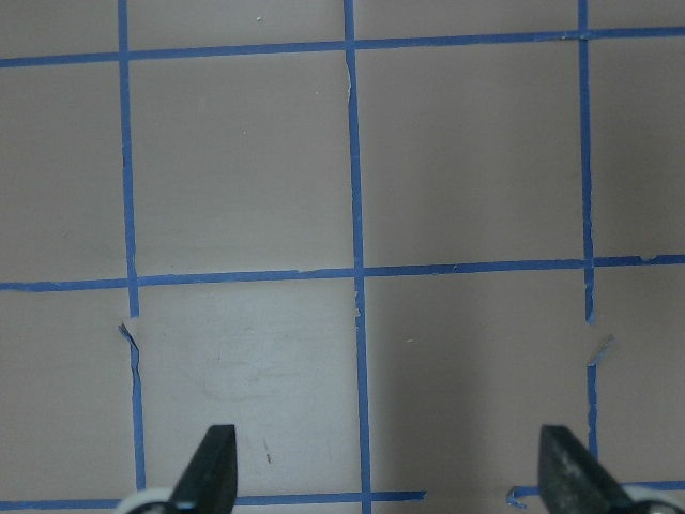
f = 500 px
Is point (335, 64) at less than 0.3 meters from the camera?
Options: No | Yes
No
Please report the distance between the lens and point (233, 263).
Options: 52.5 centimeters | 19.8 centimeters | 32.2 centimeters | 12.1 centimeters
52.5 centimeters
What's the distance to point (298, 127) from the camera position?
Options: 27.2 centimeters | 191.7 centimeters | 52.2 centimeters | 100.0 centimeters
52.2 centimeters
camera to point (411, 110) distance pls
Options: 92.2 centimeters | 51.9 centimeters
51.9 centimeters
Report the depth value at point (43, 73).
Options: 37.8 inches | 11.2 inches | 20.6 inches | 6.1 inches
20.6 inches
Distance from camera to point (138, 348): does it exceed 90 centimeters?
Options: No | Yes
No
